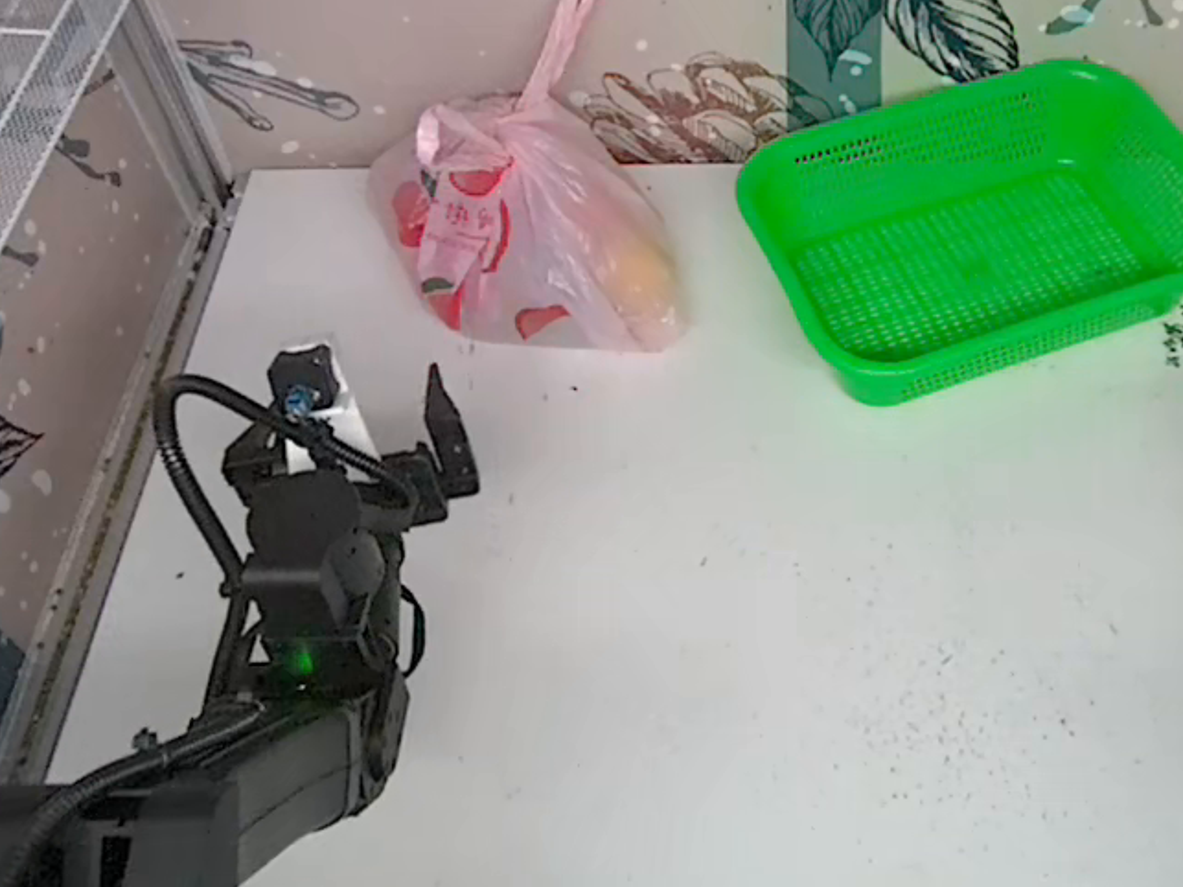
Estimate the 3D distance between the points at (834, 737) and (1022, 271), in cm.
45.3
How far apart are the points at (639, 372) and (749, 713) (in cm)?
29.6
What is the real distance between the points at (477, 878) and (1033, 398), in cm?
54.8
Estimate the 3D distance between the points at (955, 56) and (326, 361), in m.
0.673
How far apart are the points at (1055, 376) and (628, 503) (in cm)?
36.4
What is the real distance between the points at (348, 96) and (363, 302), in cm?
20.5
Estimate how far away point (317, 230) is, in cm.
122.3
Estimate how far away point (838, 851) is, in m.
0.850
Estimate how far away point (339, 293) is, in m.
1.179
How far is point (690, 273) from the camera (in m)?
1.162
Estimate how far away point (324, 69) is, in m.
1.216
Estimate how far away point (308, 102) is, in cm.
123.1
